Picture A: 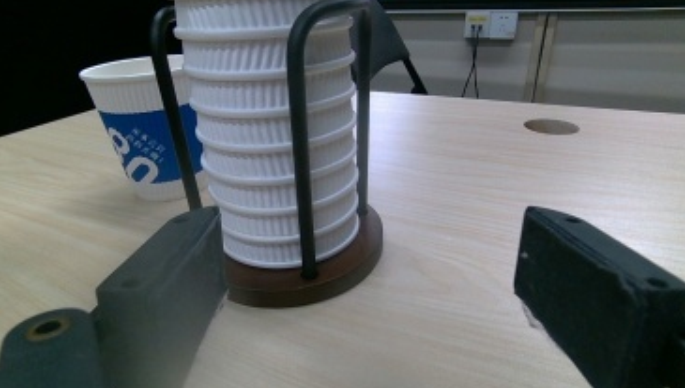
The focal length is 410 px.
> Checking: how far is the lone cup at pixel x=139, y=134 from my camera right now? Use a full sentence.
The range from the camera to the lone cup at pixel x=139, y=134 is 10.4 in.
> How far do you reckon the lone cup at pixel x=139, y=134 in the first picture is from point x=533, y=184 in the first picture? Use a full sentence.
The straight-line distance between the lone cup at pixel x=139, y=134 in the first picture and point x=533, y=184 in the first picture is 10.8 in.
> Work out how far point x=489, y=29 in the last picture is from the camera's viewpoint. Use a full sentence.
The z-distance from the camera to point x=489, y=29 in the last picture is 57.0 in.
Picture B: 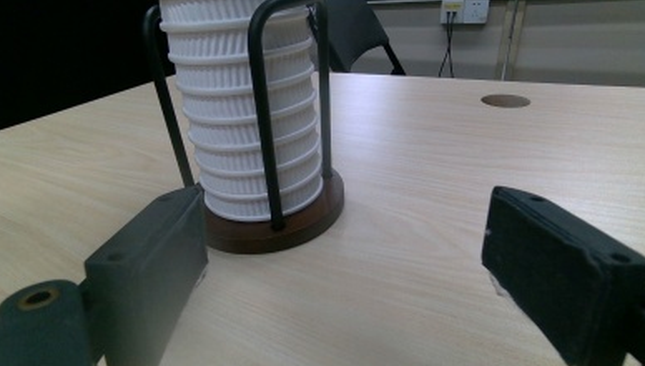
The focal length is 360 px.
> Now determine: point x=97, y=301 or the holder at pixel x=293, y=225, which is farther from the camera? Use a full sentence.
Between the holder at pixel x=293, y=225 and point x=97, y=301, the one that lies farther from the camera is the holder at pixel x=293, y=225.
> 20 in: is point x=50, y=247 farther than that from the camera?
no
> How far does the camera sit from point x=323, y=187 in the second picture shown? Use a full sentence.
Point x=323, y=187 in the second picture shown is at a depth of 9.5 in.
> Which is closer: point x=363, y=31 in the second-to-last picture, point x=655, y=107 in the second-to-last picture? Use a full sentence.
Of point x=363, y=31 in the second-to-last picture and point x=655, y=107 in the second-to-last picture, nearest the camera position is point x=363, y=31 in the second-to-last picture.
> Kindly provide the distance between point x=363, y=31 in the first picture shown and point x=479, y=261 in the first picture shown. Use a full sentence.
The real-world distance between point x=363, y=31 in the first picture shown and point x=479, y=261 in the first picture shown is approximately 5.2 in.
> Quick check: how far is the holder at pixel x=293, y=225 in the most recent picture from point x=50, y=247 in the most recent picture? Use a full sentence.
distance from the holder at pixel x=293, y=225 in the most recent picture to point x=50, y=247 in the most recent picture is roughly 6.2 in
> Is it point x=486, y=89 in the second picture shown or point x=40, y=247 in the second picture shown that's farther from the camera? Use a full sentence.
Between point x=486, y=89 in the second picture shown and point x=40, y=247 in the second picture shown, the one lying at greater depth is point x=486, y=89 in the second picture shown.
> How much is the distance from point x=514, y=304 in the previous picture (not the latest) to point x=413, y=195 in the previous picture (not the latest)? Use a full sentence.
Going straight from point x=514, y=304 in the previous picture (not the latest) to point x=413, y=195 in the previous picture (not the latest) covers 4.6 in.
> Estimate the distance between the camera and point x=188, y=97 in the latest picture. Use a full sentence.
Judging by eye, point x=188, y=97 in the latest picture is 7.3 in from the camera.
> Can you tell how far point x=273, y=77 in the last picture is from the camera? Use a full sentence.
Point x=273, y=77 in the last picture appears at a camera distance of 6.9 in.
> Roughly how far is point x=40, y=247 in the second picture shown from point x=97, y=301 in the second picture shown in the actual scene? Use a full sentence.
Point x=40, y=247 in the second picture shown and point x=97, y=301 in the second picture shown sit about 8.3 in from each other.
